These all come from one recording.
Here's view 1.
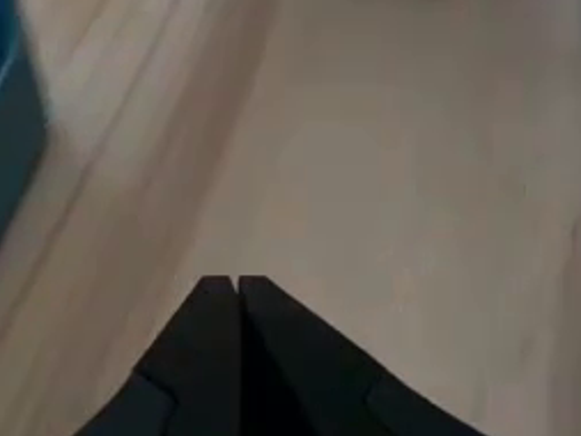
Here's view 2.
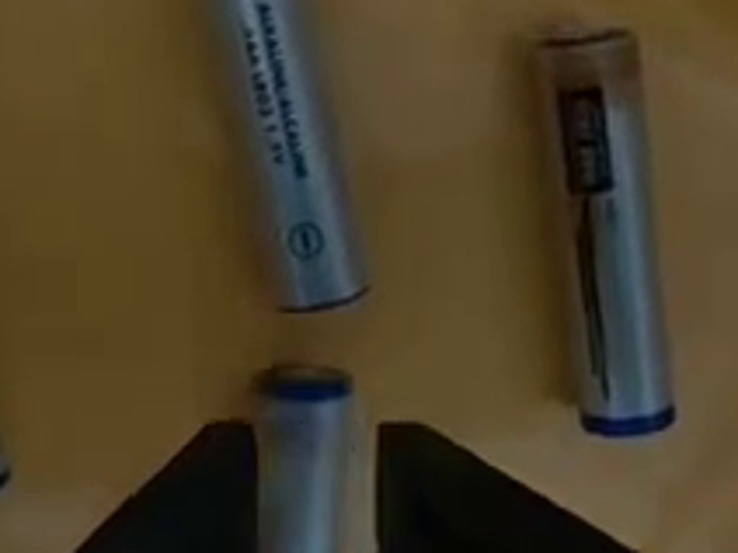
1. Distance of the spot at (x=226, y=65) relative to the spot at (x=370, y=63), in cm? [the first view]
5.7 centimetres
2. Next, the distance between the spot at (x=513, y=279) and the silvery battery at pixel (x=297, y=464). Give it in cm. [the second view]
3.2 centimetres
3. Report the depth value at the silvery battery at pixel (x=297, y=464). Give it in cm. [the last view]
12.6 centimetres
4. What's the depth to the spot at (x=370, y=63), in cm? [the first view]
28.6 centimetres
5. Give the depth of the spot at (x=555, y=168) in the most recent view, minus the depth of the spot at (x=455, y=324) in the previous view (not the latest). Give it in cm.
-8.5 centimetres
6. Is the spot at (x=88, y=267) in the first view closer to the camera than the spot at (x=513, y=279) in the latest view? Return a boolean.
False
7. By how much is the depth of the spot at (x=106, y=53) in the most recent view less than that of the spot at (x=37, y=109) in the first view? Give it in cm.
14.8 centimetres
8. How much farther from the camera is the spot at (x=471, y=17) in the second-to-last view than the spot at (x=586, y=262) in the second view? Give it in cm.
16.2 centimetres
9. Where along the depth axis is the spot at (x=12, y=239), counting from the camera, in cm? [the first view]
25.5 centimetres
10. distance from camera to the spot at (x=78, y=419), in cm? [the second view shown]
12.1 centimetres
